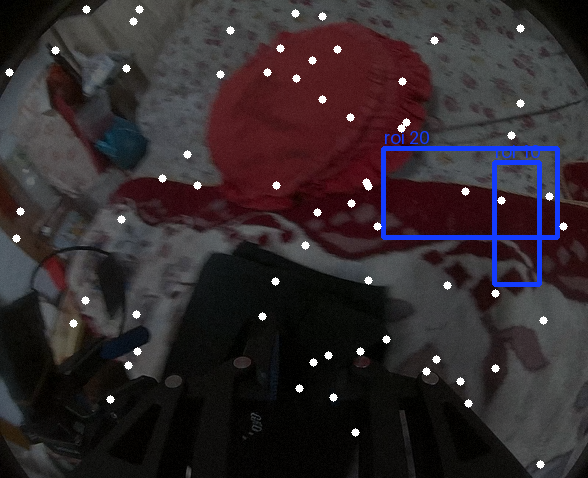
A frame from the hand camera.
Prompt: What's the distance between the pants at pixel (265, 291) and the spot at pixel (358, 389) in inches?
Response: 4.7

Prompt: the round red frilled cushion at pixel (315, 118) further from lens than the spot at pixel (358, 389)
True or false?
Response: True

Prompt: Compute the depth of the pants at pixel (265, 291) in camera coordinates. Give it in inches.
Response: 7.0

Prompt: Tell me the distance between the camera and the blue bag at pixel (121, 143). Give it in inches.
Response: 27.4

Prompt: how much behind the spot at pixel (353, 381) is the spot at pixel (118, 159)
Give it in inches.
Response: 27.1

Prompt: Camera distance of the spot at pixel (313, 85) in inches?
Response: 9.3

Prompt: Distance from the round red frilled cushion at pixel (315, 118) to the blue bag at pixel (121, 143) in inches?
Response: 39.0

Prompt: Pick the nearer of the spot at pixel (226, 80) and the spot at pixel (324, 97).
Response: spot at pixel (324, 97)

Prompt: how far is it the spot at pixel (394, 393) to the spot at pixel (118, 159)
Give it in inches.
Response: 49.1

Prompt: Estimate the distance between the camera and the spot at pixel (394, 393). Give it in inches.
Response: 2.4

